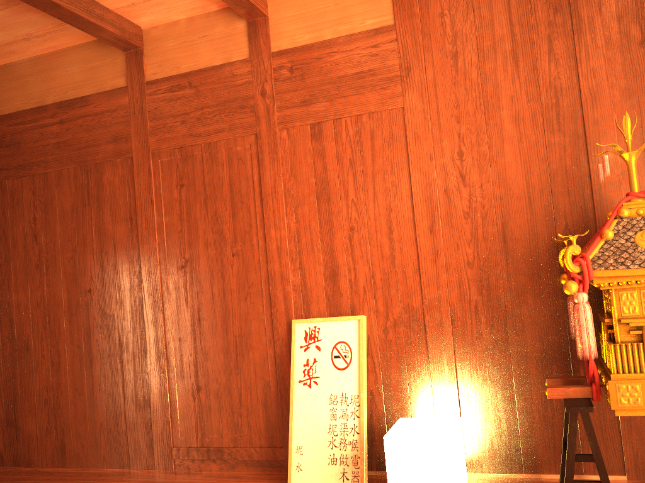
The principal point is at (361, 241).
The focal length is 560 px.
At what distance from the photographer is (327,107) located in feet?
9.38

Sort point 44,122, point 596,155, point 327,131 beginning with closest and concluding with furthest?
point 596,155
point 327,131
point 44,122

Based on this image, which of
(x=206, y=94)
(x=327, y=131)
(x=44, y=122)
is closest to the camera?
(x=327, y=131)

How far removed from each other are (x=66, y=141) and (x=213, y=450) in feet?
6.67

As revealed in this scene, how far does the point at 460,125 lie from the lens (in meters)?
2.66

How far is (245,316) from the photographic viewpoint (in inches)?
118

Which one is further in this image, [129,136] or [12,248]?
[12,248]

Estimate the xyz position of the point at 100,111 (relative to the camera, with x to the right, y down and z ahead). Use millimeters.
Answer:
(-1549, -772, 3303)

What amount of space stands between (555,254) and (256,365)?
1.62 meters

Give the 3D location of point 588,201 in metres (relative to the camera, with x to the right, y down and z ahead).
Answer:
(1.01, -0.18, 2.48)

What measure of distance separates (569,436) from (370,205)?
1.37 m

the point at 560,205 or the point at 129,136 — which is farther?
the point at 129,136

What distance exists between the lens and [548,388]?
6.95 feet

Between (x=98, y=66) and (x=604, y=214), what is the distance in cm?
293

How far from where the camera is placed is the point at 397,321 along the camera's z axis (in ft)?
8.95

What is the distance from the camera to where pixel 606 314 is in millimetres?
2220

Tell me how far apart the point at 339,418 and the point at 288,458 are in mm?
456

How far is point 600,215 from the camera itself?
2451mm

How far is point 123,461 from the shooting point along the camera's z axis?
3198 mm

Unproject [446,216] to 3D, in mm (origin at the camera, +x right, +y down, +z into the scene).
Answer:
(406, -122, 2667)

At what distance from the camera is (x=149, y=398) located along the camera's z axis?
315cm

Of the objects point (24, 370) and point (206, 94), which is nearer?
point (206, 94)

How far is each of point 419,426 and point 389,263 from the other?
2.57 ft
